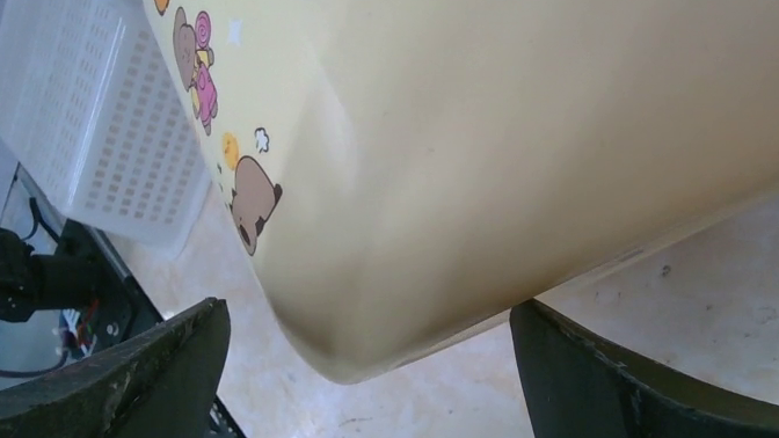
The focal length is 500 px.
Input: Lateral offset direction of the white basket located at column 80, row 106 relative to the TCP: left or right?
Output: Left
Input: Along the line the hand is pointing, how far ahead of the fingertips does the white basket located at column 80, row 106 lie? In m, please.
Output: About 0.283 m
